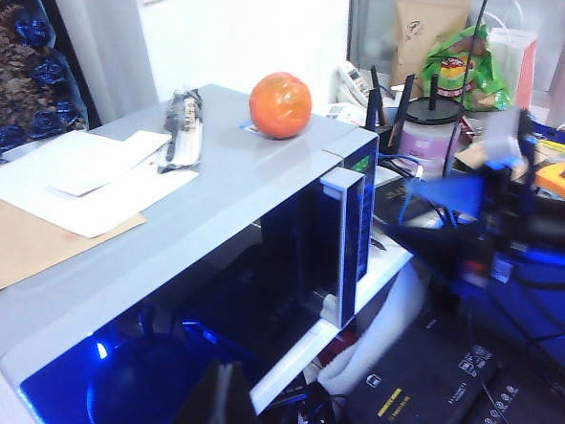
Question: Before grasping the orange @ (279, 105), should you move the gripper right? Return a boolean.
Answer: true

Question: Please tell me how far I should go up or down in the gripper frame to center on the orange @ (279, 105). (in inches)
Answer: 2.8 inches down

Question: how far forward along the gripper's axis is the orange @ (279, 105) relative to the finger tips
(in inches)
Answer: 16.4 inches

